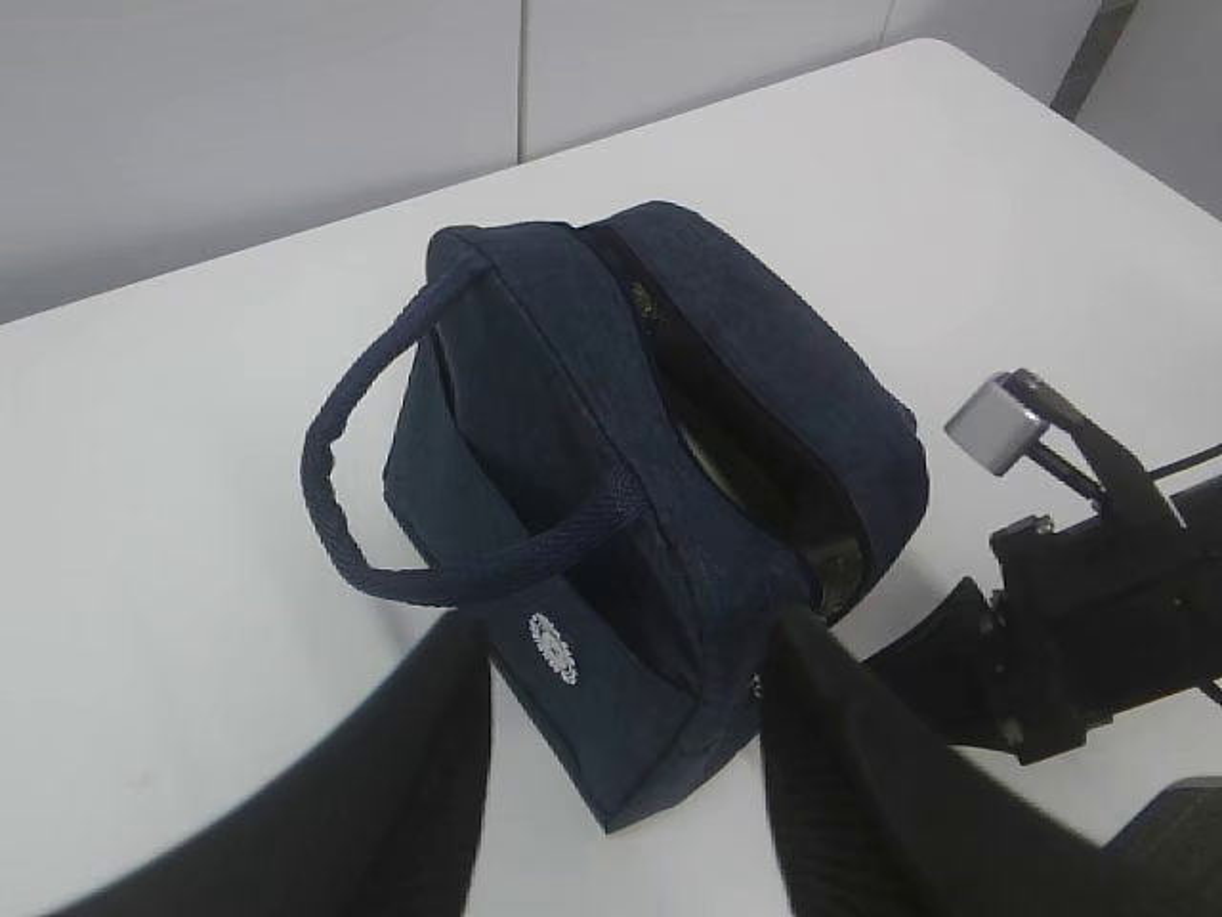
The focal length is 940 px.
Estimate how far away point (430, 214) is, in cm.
64.6
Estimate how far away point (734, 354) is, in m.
0.36
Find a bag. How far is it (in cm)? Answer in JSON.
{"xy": [646, 459], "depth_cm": 29.9}
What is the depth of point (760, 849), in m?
0.41
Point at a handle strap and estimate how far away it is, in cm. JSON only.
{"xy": [545, 554], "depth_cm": 30.2}
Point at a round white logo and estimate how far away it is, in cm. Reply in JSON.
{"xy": [554, 650], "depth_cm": 36.0}
